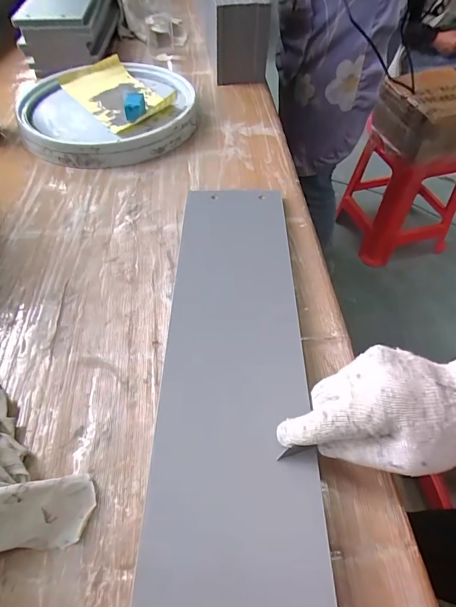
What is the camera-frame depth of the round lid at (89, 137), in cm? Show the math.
Edges: (16, 123), (198, 106)
Actual size across the view ≈ 31.2 cm
Size in the image = √((198 - 16)² + (123 - 106)²) = 183 px
Focal length ≈ 380 px
Distance = focal length · actual size / size in the image = 380 · 31.2 / 183 = 64.8 cm
